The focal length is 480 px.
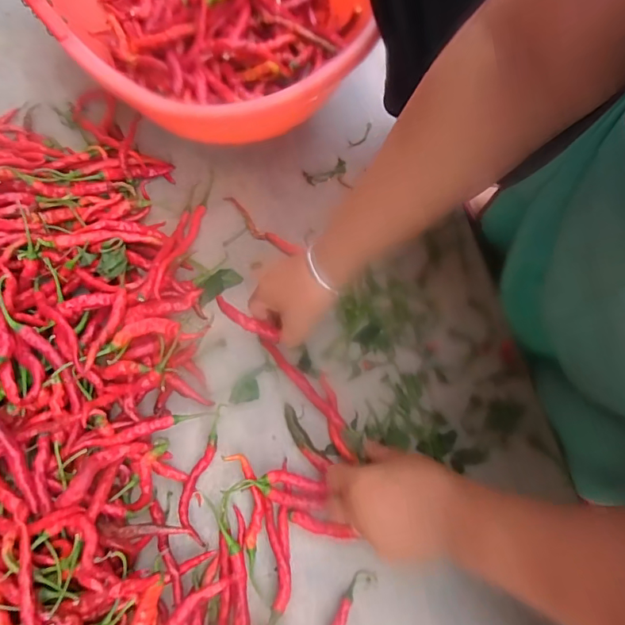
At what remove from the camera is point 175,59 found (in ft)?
1.83

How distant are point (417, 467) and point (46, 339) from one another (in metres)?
0.37

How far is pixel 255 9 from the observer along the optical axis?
0.53 m

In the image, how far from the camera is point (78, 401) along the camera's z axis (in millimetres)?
471

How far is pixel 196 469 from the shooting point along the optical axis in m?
0.48

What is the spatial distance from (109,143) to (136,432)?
363 mm

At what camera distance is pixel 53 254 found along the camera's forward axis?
537 mm

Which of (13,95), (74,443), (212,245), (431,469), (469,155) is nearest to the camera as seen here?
(469,155)

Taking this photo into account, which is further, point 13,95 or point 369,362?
point 13,95

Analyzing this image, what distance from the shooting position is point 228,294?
55.0 centimetres

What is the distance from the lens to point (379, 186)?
1.122 feet

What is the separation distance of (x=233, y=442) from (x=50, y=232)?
317 mm

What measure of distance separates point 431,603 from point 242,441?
9.03 inches

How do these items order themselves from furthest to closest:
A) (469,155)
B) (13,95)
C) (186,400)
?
(13,95), (186,400), (469,155)

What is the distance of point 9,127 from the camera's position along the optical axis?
628 mm

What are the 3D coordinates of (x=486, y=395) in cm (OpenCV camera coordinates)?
(17.4, 8.3, 48.2)

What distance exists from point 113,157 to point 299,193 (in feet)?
0.78

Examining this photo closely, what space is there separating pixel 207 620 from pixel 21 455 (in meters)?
0.23

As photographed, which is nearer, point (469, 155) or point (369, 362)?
point (469, 155)

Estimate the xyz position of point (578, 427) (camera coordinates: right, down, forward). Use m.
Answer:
(0.235, 0.101, 0.425)

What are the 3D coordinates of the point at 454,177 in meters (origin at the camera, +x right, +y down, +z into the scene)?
(0.093, -0.089, 0.315)

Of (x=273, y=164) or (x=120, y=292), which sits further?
(x=273, y=164)

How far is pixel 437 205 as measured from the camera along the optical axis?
335 millimetres
